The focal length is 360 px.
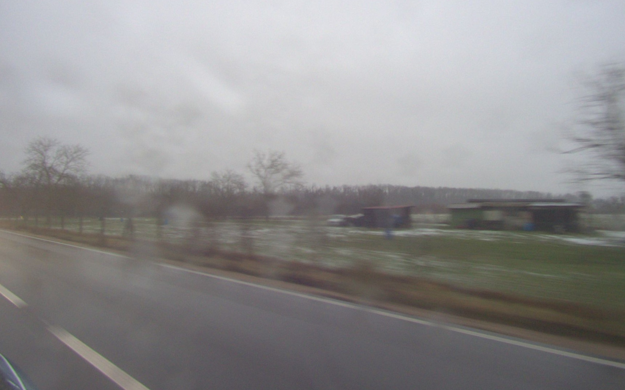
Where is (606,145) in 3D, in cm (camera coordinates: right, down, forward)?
(1476, -240, 1860)

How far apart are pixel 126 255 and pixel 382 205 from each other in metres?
34.3

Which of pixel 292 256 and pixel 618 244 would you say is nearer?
pixel 292 256

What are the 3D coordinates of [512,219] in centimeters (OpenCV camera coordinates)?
(1849, 221, 3404)

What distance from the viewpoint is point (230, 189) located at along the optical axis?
69274mm

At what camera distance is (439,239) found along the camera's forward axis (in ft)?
89.0

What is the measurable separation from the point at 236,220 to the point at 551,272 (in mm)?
11524

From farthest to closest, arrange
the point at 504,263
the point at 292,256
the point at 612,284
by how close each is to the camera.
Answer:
the point at 292,256, the point at 504,263, the point at 612,284

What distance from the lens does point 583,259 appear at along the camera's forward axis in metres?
16.9

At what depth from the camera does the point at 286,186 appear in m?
53.7

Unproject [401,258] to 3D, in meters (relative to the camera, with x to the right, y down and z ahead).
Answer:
(4.13, 2.87, 17.03)

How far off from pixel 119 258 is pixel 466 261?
13.3m

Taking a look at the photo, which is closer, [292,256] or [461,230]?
[292,256]

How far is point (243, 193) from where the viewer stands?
67.6 m

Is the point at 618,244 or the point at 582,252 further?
the point at 618,244

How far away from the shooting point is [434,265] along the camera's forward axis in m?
14.8

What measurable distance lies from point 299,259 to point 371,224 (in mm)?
23265

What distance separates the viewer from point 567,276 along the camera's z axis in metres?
12.4

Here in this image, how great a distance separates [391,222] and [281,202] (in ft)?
68.4

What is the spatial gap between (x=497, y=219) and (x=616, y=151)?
13894 mm

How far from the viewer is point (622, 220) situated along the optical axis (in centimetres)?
3563

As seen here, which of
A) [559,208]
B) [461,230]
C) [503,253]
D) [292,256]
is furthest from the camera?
[461,230]

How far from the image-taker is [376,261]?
51.4 feet
